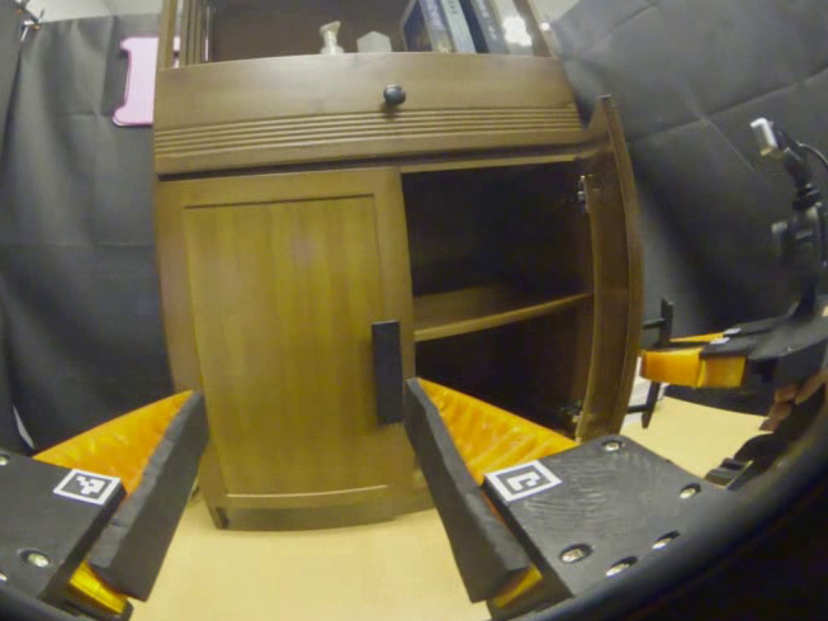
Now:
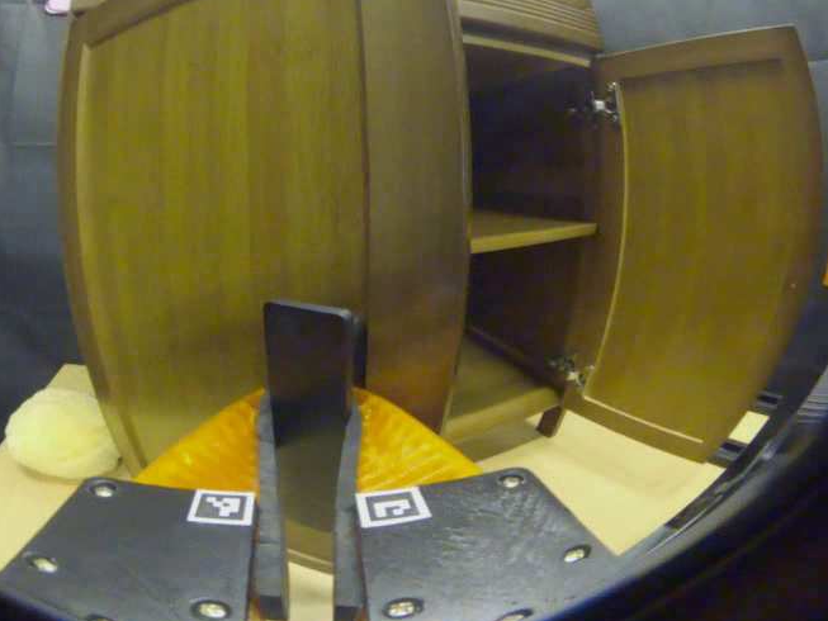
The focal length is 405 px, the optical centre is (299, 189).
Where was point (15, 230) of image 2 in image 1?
[104, 314]
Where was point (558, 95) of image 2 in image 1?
[555, 186]
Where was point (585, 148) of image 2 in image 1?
[576, 231]
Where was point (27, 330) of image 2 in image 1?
[112, 394]
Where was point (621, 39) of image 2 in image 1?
[633, 102]
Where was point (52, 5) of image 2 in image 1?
[119, 117]
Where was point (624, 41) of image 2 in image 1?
[639, 92]
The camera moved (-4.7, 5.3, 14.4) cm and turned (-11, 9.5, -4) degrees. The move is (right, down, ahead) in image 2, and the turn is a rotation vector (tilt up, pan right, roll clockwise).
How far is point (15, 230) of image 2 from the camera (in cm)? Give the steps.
In image 1: (104, 314)
Lens distortion: too large to triangulate
Estimated depth ≈ 76.2 cm
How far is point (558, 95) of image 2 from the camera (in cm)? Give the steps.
In image 1: (555, 186)
Lens distortion: too large to triangulate
Estimated depth ≈ 46.6 cm
